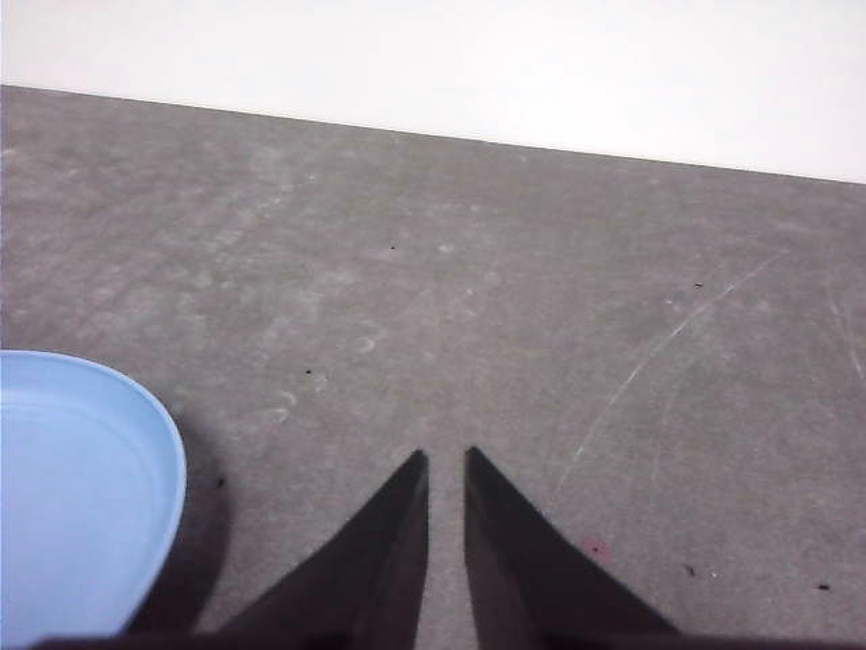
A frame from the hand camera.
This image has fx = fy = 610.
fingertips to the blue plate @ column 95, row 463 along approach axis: 11.3 centimetres
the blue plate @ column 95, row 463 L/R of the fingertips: left
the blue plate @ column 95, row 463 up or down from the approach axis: down
